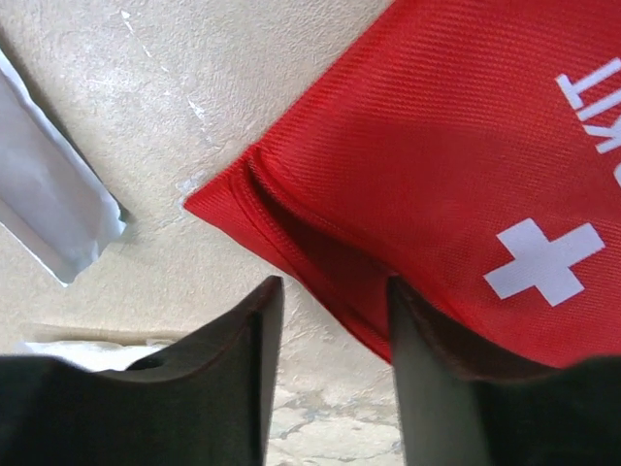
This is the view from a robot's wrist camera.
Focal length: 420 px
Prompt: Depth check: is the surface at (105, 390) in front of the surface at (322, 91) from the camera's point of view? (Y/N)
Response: Y.

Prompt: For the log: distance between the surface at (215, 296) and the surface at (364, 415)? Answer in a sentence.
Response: The Euclidean distance from the surface at (215, 296) to the surface at (364, 415) measures 10.5 centimeters.

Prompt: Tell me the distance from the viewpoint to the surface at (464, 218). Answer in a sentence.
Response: The surface at (464, 218) is at a depth of 12.7 centimeters.

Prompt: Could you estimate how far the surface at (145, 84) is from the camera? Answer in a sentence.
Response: The surface at (145, 84) is at a depth of 12.3 centimeters.

